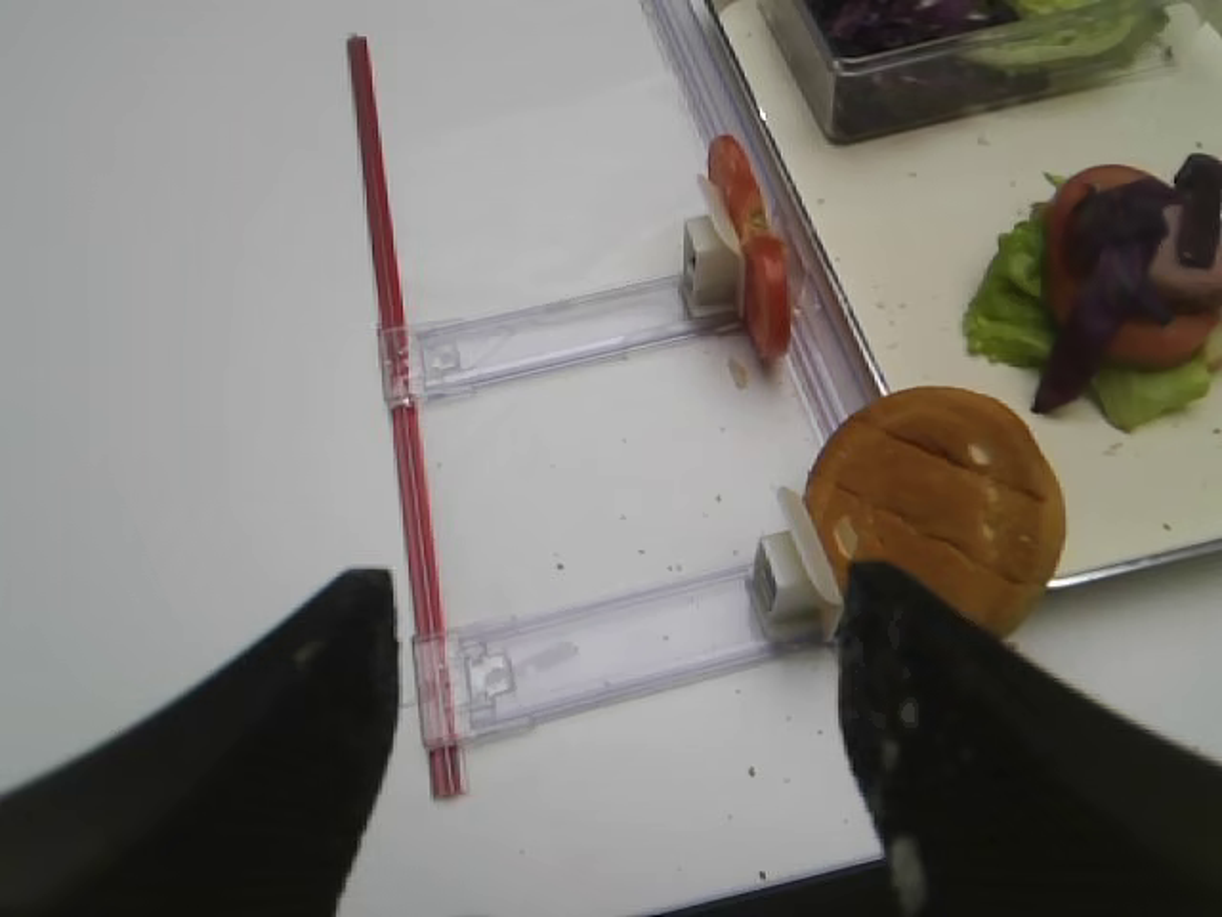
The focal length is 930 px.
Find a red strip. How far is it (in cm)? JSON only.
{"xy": [447, 774], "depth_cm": 31.1}
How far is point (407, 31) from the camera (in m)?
0.517
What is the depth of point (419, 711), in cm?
32.3
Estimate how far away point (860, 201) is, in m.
0.427
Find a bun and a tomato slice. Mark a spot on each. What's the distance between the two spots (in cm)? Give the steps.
Bun: at (936, 482), depth ~ 29.5 cm
Tomato slice: at (766, 281), depth ~ 33.9 cm
Difference across the image ~ 8.3 cm
Depth difference = 33.9 - 29.5 = 4.4 cm
Straight-line distance = sqrt(difference across the image**2 + depth difference**2) = sqrt(8.3**2 + 4.4**2) = 9.4 cm
